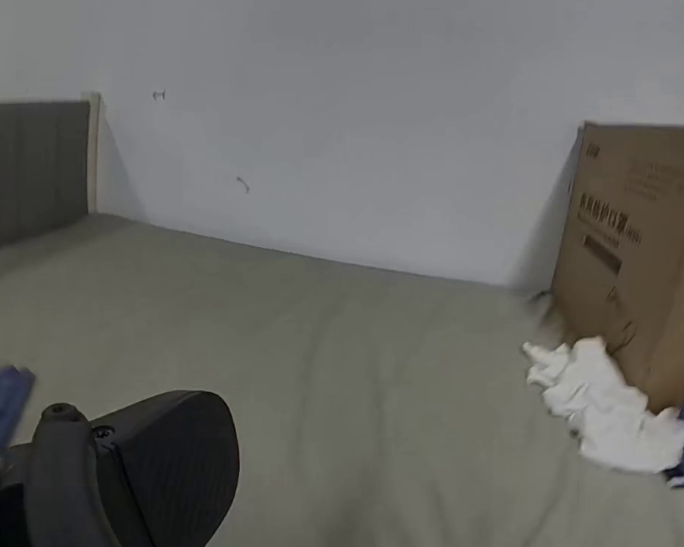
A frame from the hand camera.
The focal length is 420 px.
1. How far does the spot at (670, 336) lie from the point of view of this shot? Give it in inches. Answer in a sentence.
The photo places the spot at (670, 336) at a depth of 19.5 in.
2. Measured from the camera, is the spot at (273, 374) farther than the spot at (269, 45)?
No.
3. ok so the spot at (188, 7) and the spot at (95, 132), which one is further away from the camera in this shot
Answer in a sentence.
Between the spot at (188, 7) and the spot at (95, 132), the greater distance from the camera belongs to the spot at (95, 132).
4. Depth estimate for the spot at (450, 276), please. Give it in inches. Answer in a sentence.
The z-distance from the camera to the spot at (450, 276) is 46.3 in.
